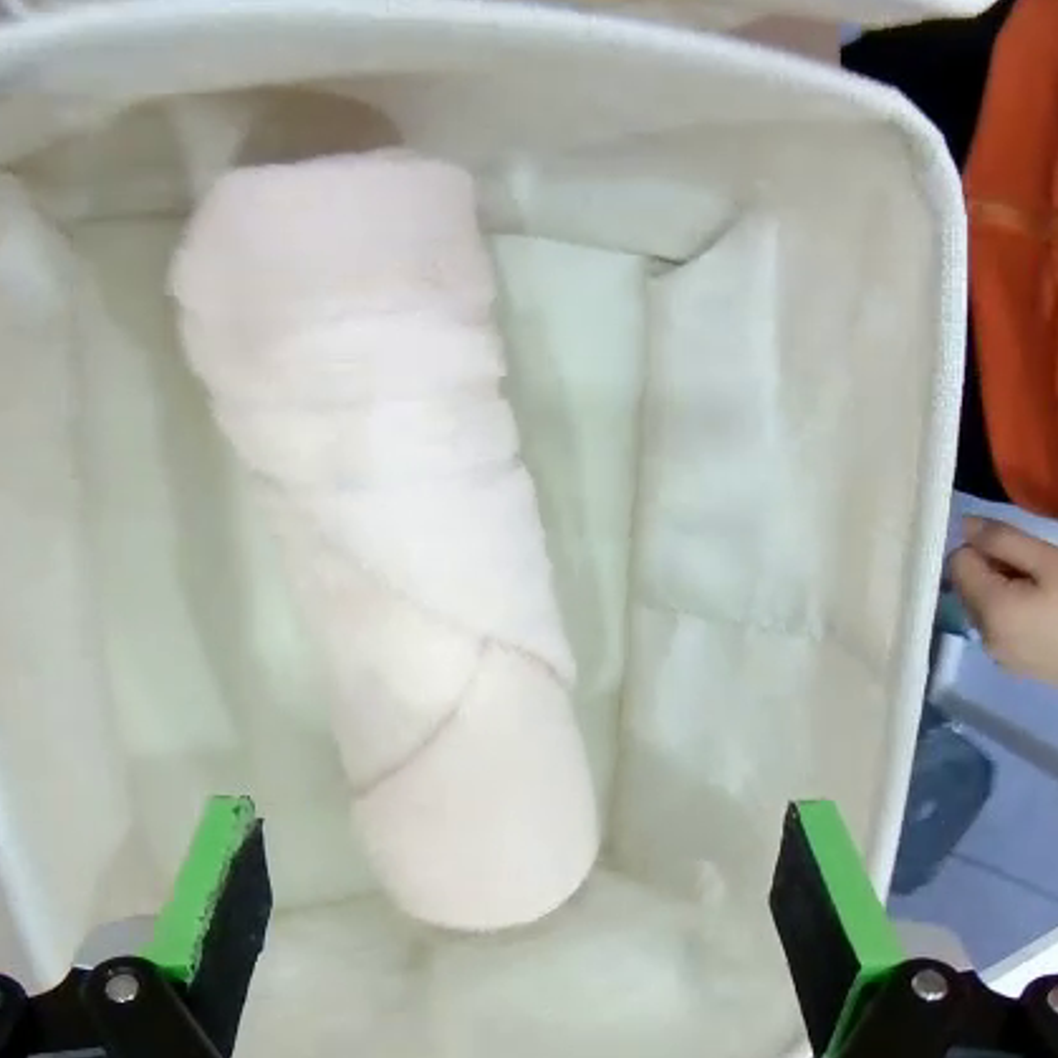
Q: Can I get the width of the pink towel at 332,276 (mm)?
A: Around 64 mm
